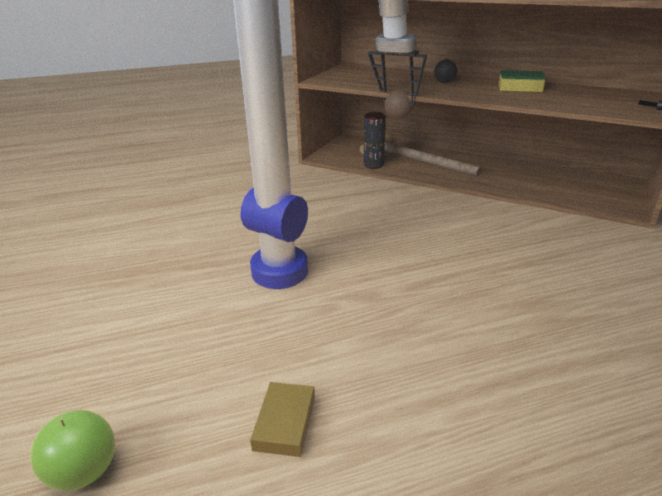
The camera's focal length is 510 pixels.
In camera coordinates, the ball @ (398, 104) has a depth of 44.9 inches.
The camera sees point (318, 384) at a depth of 27.4 inches.
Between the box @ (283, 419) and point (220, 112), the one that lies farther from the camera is point (220, 112).
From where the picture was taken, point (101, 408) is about 26.3 inches away.
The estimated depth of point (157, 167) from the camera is 54.0 inches.
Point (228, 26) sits 97.0 inches from the camera.
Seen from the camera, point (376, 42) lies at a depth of 42.9 inches.
